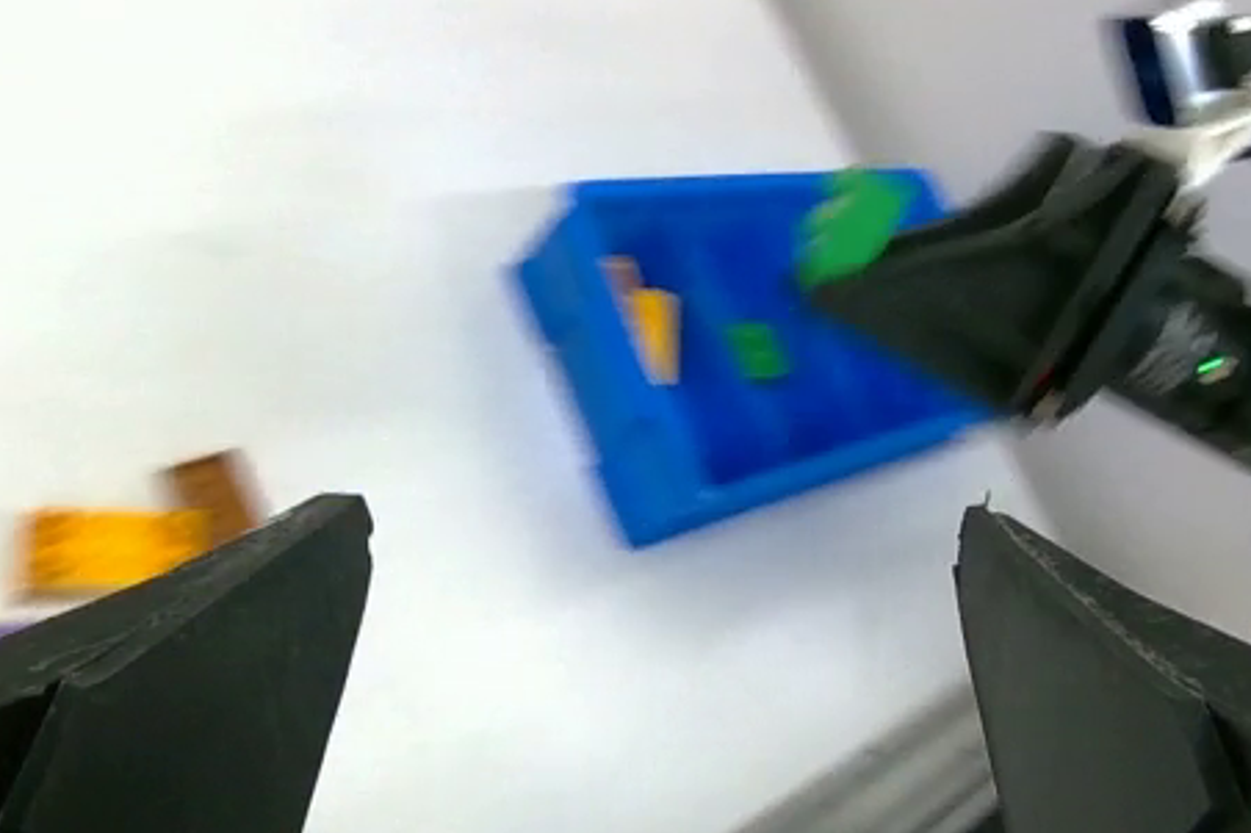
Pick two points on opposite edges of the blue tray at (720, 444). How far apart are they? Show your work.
Real size ≈ 20.0 cm
Edges: (680, 177), (810, 486)
Size in the image = √((810 − 680)² + (486 − 177)²) = 335 px
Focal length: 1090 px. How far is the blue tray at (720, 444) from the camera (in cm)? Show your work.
Depth = focal length × real size ÷ size in the image = 1090 × 20.0 ÷ 335 = 65.1 cm
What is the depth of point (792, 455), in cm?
72.0
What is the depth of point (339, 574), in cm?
13.9
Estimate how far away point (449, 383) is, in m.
0.599
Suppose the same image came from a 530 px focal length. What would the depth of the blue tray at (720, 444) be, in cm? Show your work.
Depth = focal length × real size ÷ size in the image = 530 × 20.0 ÷ 335 = 31.6 cm
